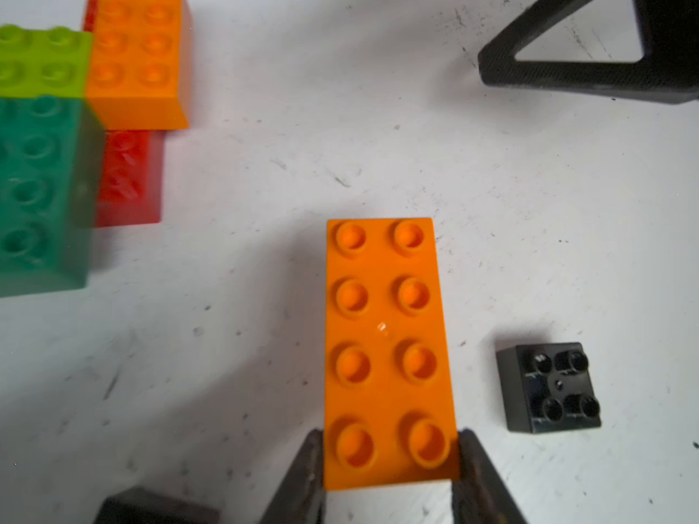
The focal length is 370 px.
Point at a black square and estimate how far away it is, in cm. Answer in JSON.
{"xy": [550, 388], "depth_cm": 15.0}
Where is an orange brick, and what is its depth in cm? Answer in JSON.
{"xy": [386, 349], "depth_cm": 9.2}
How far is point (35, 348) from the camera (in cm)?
13.6
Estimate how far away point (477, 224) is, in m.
0.194
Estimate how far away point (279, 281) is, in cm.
16.3
